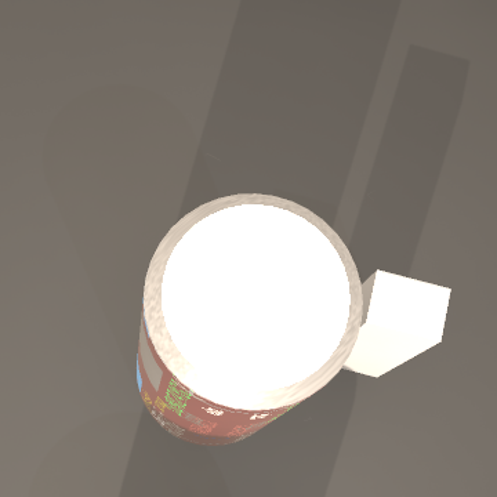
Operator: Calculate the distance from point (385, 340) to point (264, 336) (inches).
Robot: 3.3
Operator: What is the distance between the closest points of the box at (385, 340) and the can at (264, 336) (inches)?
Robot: 0.5
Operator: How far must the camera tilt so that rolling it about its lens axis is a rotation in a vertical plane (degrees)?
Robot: 75
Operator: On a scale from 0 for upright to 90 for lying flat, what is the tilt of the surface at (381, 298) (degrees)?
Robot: 88
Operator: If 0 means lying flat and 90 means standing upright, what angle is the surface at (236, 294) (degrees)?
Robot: 0
